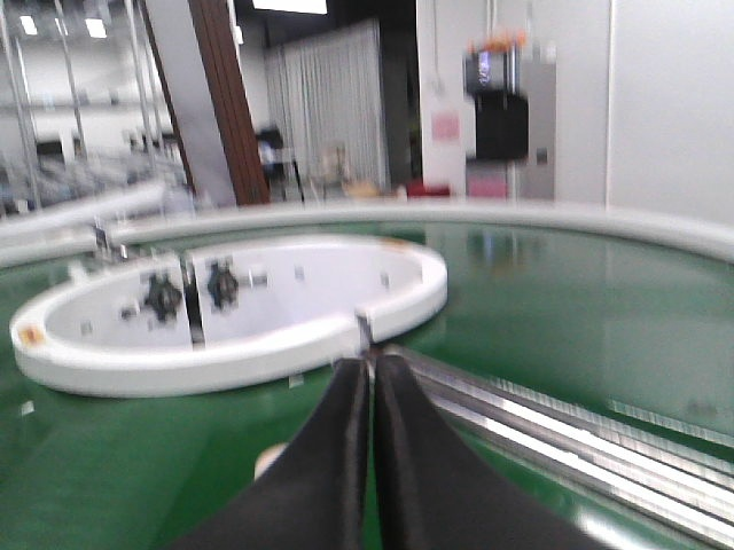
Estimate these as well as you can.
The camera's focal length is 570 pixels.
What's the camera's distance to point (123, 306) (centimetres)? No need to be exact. Approximately 98 cm
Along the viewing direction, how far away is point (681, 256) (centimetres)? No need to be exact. Approximately 100 cm
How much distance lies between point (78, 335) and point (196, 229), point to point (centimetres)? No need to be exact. Approximately 73 cm
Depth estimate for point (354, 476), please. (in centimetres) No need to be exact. Approximately 7 cm
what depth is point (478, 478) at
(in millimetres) Approximately 72 mm
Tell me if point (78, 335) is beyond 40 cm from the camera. Yep
